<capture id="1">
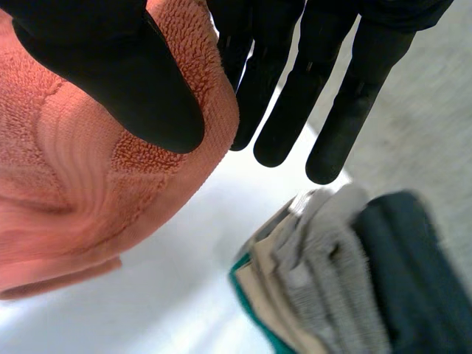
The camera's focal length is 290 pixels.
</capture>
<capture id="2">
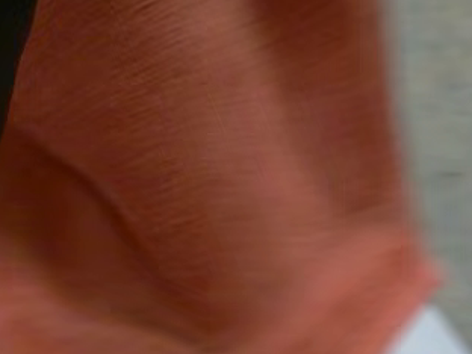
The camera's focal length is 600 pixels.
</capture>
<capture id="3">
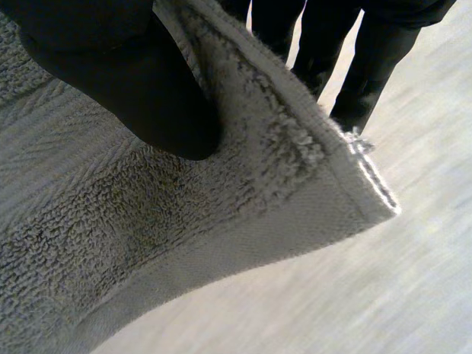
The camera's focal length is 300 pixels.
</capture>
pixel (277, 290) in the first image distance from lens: 288 millimeters
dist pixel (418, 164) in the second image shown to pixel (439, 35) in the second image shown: 149 millimeters
